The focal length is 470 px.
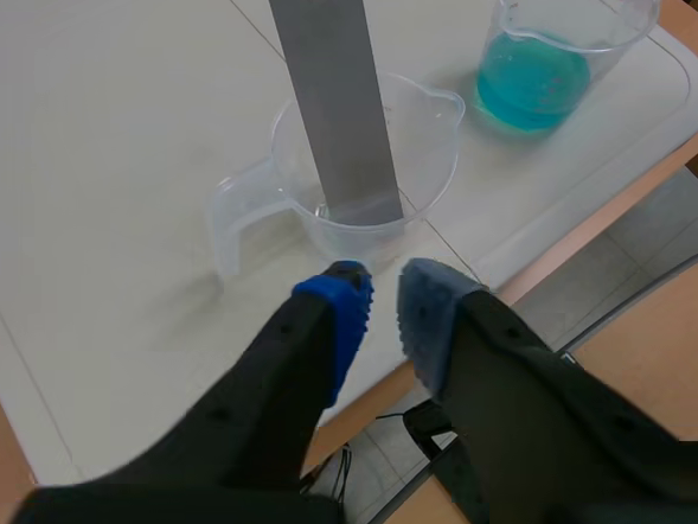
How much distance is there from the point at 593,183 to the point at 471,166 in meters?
0.087

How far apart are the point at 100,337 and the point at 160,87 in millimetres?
188

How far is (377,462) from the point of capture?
0.958 metres

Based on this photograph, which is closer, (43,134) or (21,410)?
(21,410)

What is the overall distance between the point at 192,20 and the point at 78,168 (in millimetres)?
151

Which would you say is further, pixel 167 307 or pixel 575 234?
pixel 575 234

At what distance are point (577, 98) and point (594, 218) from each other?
0.269 ft

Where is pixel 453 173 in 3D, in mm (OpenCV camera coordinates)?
(72, -61, 323)

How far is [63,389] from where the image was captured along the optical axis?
0.842ft

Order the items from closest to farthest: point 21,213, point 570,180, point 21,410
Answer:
1. point 21,410
2. point 21,213
3. point 570,180

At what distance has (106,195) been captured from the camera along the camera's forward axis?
30.6 centimetres

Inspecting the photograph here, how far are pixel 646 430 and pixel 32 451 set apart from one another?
286mm

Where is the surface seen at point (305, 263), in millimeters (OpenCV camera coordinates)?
(-28, 1, 296)

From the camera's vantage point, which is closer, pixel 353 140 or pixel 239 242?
pixel 353 140

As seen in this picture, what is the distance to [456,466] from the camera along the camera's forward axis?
453 mm

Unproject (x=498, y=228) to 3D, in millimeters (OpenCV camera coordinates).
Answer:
(100, -23, 313)

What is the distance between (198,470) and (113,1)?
41.6cm

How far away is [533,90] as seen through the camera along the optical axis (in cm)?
30.2

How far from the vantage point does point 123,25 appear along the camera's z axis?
36.0cm

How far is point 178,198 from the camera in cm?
30.8

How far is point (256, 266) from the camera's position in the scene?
0.294 m

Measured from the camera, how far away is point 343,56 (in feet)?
0.765

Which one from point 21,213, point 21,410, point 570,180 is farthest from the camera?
point 570,180
